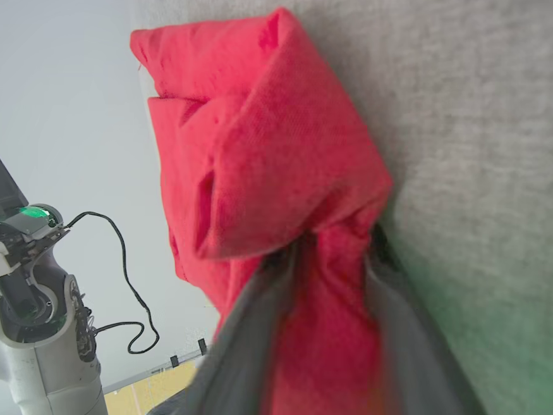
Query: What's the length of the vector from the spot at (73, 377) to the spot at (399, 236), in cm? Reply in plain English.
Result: The actual distance between the spot at (73, 377) and the spot at (399, 236) is close to 33.9 cm.
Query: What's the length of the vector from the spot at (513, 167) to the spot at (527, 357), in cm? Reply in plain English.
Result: The actual distance between the spot at (513, 167) and the spot at (527, 357) is close to 4.5 cm.
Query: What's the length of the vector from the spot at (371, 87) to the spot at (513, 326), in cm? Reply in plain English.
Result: The actual distance between the spot at (371, 87) and the spot at (513, 326) is close to 6.8 cm.
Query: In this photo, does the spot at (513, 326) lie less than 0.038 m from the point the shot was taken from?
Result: no
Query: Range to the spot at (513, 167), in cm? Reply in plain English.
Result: In this image, the depth of the spot at (513, 167) is roughly 5.2 cm.
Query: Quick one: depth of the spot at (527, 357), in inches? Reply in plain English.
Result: Relative to the camera, the spot at (527, 357) sits at a depth of 2.4 in.
